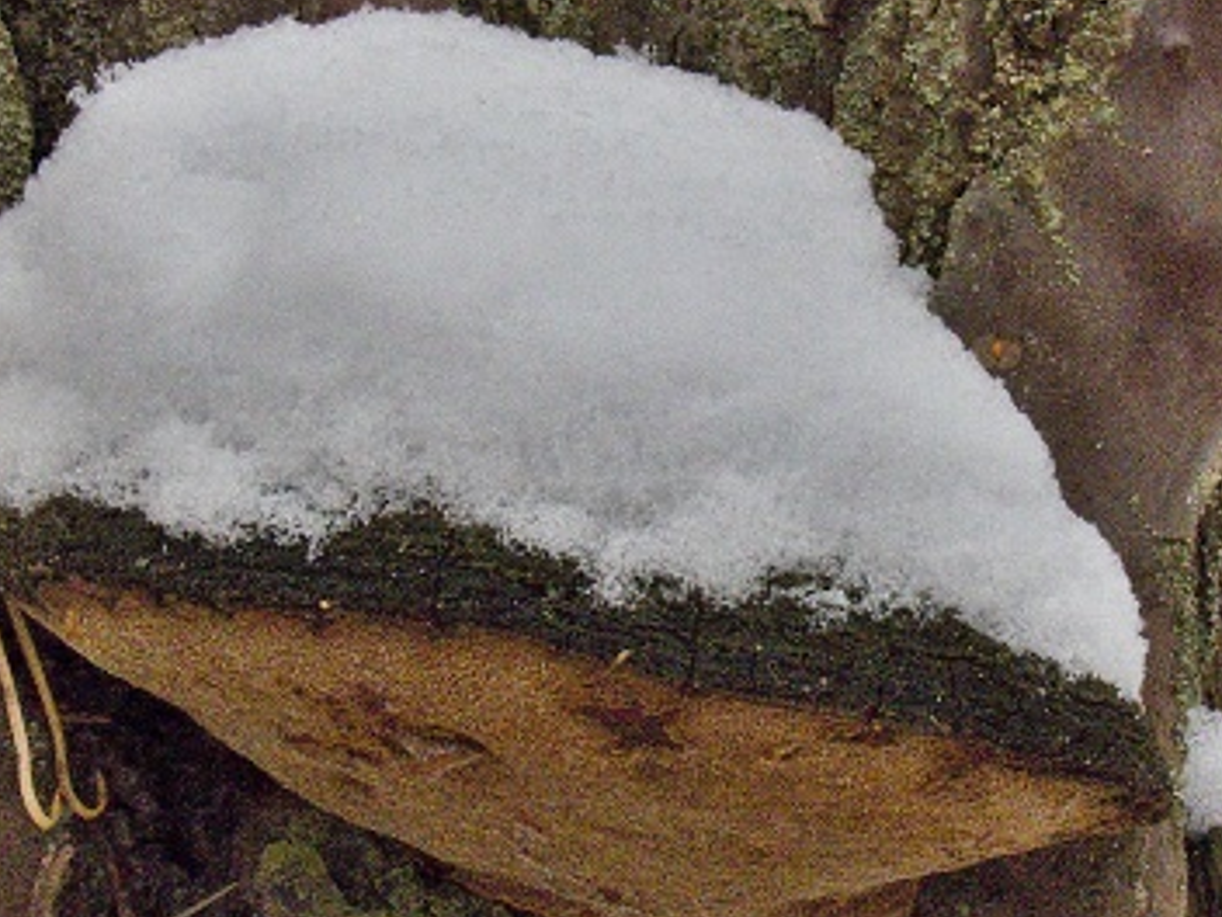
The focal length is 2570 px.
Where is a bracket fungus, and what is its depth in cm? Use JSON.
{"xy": [546, 484], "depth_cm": 24.8}
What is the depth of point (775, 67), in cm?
28.1
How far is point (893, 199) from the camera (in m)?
0.275
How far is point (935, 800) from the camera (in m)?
0.253
